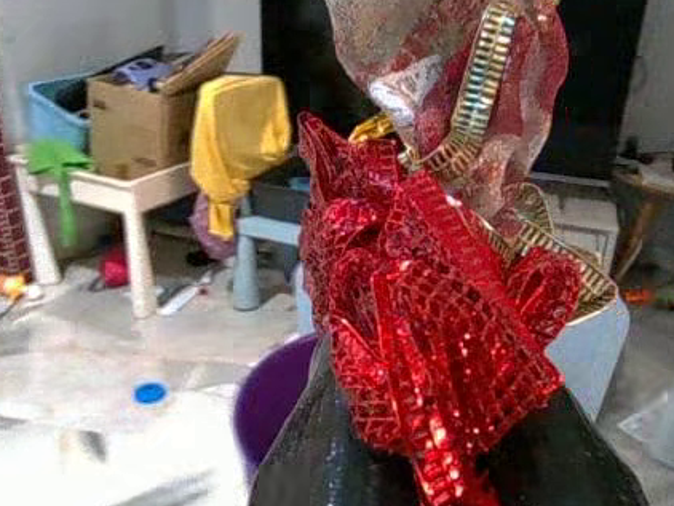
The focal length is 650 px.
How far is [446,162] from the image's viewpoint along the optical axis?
9.0 cm

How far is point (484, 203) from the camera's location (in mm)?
90

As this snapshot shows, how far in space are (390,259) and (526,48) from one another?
0.040m

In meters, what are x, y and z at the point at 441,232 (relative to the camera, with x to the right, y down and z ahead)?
(0.011, -0.002, 0.069)

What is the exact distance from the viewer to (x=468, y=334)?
61 millimetres

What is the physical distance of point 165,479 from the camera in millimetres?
1251

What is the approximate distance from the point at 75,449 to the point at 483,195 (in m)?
1.420

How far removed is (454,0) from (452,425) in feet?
0.207

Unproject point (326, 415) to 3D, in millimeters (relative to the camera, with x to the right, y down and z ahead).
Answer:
(-1, 16, 63)

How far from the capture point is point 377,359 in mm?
61

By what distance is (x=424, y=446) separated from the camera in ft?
0.187

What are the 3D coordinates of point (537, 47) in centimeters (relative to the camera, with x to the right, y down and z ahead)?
(2.8, -2.8, 8.9)

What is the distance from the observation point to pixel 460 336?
0.061m

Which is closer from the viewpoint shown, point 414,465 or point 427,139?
point 414,465

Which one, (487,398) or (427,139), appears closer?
(487,398)

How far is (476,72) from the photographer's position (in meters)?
0.092

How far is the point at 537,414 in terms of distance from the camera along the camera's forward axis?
0.062 m

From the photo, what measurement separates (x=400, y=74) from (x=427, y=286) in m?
0.047
